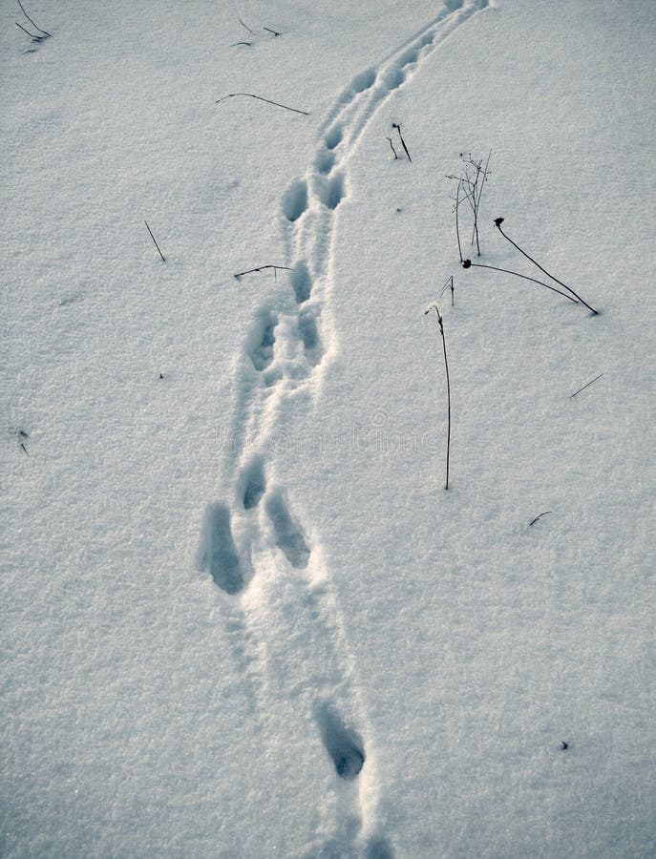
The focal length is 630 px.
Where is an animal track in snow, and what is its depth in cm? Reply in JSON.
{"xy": [221, 551], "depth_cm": 82.4}
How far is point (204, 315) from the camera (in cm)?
102.2
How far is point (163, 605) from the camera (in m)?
0.773
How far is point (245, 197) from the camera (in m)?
1.179
